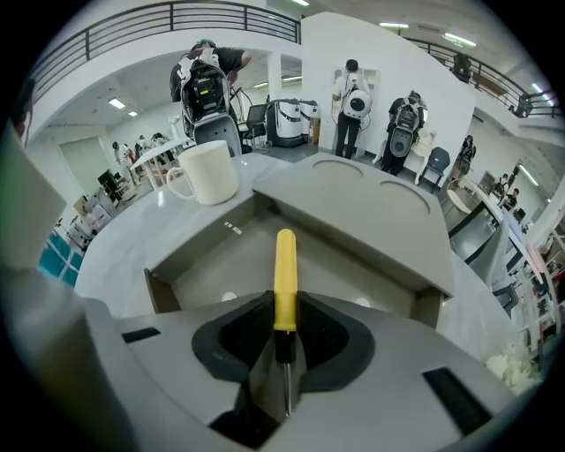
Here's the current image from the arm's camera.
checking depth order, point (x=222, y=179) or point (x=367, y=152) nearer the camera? Point (x=222, y=179).
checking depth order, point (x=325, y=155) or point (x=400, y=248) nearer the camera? Point (x=400, y=248).
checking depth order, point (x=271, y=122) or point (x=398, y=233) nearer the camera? Point (x=398, y=233).
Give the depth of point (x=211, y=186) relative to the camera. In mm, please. 192 millimeters.
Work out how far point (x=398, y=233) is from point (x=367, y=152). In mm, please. 3589 millimeters.
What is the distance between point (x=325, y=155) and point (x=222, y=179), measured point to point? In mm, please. 190 millimeters.
